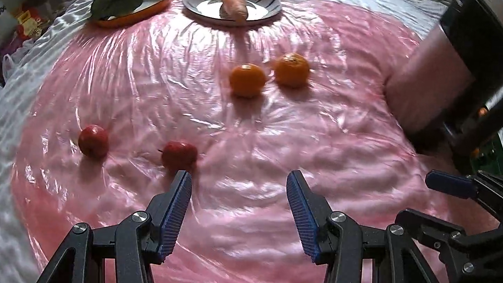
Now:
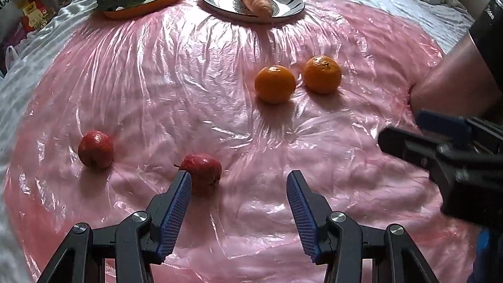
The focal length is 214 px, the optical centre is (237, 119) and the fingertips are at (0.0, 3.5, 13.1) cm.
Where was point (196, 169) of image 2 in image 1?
[176, 153]
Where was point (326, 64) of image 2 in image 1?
[294, 60]
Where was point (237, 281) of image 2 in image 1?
[211, 249]
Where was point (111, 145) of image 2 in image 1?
[106, 136]
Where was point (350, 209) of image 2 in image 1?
[314, 187]
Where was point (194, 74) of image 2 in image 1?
[176, 75]
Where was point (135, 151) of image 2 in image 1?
[127, 140]
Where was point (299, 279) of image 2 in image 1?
[266, 249]
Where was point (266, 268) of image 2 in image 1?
[236, 238]
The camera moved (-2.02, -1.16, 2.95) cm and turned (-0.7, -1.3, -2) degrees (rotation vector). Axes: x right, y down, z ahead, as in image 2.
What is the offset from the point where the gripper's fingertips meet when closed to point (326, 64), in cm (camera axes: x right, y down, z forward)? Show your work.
Match in image 1: (294, 60)
Lens distortion: too large to triangulate
Depth ≈ 21.2 cm
Right of the camera ≈ 9.7 cm
Down from the camera ≈ -6.0 cm
From the fingertips = (right, down, depth) - fingertips = (9.7, -6.0, 21.2) - (0.0, 3.5, 13.1) = (9.7, -9.5, 8.1) cm
Between the fingers? no
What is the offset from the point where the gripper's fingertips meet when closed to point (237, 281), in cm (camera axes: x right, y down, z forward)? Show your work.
Match in image 1: (211, 249)
Lens distortion: too large to triangulate
Depth ≈ 11.3 cm
Right of the camera ≈ 0.1 cm
Down from the camera ≈ 10.8 cm
From the fingertips = (right, down, depth) - fingertips = (0.1, 10.8, 11.3) - (0.0, 3.5, 13.1) = (0.1, 7.3, -1.8) cm
Between the fingers? no
